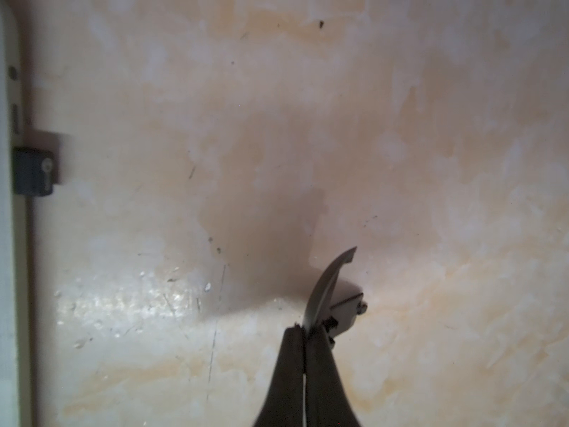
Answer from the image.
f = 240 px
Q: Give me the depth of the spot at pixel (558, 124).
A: 12.9cm
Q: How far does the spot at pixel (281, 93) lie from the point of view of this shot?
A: 10.0cm
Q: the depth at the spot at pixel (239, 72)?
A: 9.6cm
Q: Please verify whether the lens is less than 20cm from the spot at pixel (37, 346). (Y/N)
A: Y
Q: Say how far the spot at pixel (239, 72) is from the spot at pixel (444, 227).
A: 12.8cm
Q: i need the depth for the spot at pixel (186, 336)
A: 11.6cm
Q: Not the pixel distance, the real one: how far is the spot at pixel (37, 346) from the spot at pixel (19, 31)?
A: 10.8cm
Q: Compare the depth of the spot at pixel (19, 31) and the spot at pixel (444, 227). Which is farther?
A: the spot at pixel (444, 227)
